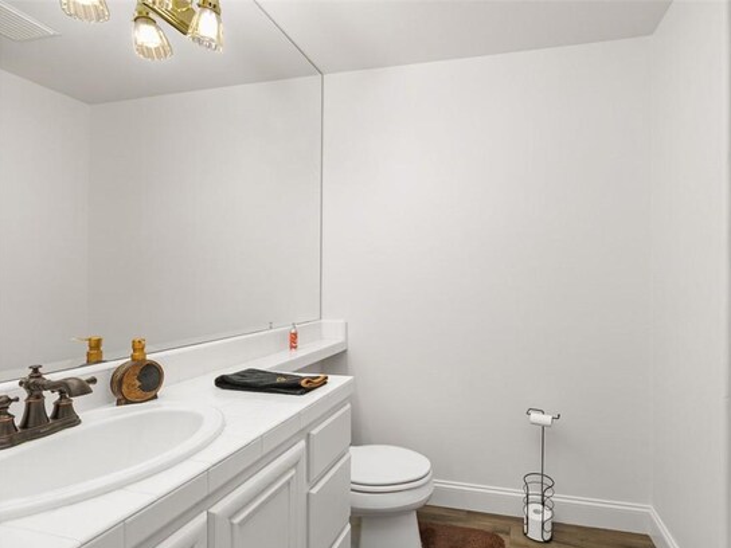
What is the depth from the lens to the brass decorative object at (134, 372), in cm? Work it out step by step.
Edges: (136, 337), (136, 403)
Physical size parallel to the image plane ≈ 19.0 cm
Size in the image = 403 - 337 = 66 px
Focal length ≈ 420 px
Depth = focal length * physical size / size in the image = 420 * 19.0 / 66 = 120.9 cm
